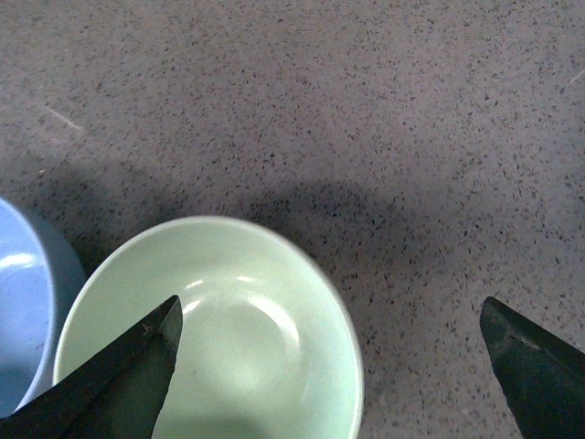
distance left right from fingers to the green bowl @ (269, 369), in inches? 0.8 inches left
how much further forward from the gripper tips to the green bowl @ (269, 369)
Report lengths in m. about 0.048 metres
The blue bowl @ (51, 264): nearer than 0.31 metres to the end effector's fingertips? yes
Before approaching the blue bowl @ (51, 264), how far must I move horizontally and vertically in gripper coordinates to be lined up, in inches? 4.5 inches left / 1.0 inches down
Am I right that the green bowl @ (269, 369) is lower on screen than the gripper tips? yes
